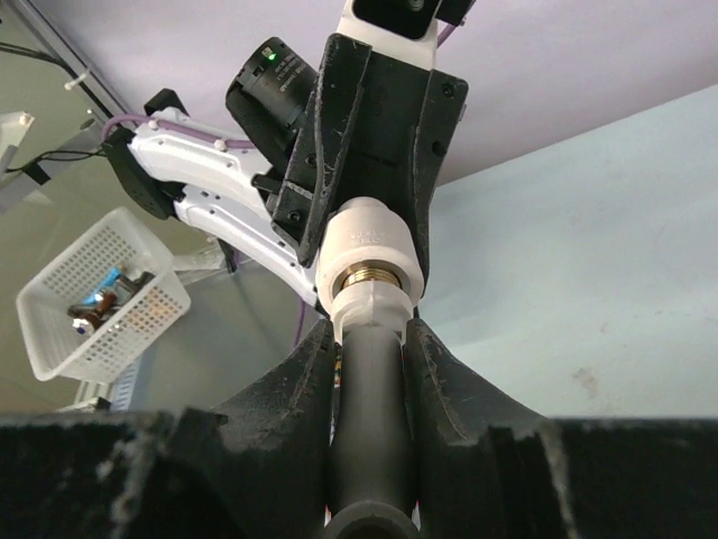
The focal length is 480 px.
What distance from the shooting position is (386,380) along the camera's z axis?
0.405 feet

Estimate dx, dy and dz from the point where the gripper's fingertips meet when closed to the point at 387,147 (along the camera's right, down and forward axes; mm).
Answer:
(11, -80, 98)

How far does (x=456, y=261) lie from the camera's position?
2.266ft

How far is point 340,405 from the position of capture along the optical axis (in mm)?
119

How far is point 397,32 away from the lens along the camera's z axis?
251mm

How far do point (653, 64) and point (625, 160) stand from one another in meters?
0.175

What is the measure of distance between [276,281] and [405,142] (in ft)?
1.944

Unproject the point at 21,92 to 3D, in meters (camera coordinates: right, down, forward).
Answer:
(-0.458, -0.240, 0.664)

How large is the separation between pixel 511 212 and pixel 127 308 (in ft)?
1.967

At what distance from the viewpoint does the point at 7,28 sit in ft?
1.977

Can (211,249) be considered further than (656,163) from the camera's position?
Yes

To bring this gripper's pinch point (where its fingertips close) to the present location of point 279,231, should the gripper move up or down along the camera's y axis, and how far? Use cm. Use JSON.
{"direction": "up", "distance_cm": 3.7}

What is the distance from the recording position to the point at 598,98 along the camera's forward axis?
2.482ft

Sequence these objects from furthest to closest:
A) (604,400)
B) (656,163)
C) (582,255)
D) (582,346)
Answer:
(656,163), (582,255), (582,346), (604,400)

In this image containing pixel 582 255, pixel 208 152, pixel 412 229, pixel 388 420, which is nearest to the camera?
pixel 388 420

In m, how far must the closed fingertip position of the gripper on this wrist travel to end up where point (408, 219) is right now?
0.073

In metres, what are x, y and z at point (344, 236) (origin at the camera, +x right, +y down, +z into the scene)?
(-0.005, -0.011, 0.169)

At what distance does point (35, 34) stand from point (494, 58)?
0.609m

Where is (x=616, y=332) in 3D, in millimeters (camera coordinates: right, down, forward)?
(289, 71, 531)

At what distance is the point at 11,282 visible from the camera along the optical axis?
1.244 m

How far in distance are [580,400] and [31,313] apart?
91.8 centimetres

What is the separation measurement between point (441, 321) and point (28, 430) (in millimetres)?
617

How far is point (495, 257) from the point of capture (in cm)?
66.6

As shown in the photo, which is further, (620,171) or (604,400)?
(620,171)

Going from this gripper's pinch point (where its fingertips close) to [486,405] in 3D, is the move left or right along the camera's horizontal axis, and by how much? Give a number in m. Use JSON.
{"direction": "right", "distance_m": 0.018}

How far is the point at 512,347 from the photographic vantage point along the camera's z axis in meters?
0.571

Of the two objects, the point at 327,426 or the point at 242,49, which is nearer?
the point at 327,426
